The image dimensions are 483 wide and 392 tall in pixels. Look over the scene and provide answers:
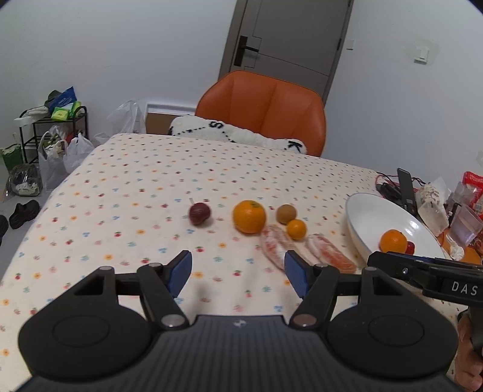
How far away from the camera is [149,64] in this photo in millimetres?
1294

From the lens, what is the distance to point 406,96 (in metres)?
0.864

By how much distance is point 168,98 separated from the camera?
58.11 inches

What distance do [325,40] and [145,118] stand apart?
1512 millimetres

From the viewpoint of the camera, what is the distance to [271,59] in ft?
4.595

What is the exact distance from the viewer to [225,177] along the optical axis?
0.359 meters

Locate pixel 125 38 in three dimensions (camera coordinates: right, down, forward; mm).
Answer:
(-813, -1164, 1123)

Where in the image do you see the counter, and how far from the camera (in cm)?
(136, 193), 27.5 cm

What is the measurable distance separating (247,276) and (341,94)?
1.692 metres

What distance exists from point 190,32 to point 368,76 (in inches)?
49.07

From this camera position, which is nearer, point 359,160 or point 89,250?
point 89,250

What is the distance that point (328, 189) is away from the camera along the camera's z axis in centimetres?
40.7

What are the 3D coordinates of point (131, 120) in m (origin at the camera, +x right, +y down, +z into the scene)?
(-0.719, -0.542, 1.299)

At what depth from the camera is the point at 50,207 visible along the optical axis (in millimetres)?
209

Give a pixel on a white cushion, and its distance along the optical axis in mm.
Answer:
(241,135), 733 mm

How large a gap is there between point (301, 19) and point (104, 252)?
72.79 inches

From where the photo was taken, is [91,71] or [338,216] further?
[91,71]

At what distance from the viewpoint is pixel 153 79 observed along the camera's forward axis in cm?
136.5

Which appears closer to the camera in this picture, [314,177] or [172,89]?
[314,177]
